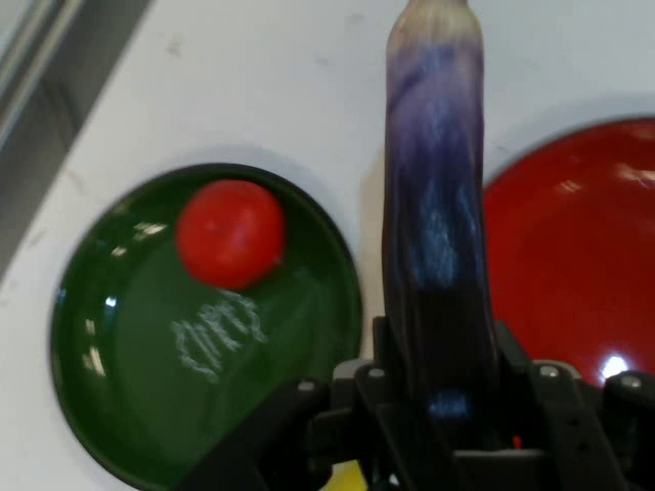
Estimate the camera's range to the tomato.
Its depth is about 38.7 cm.
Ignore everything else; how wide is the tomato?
Just about 6.9 cm.
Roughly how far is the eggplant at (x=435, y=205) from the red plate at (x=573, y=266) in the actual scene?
Around 27.0 cm, point to point.
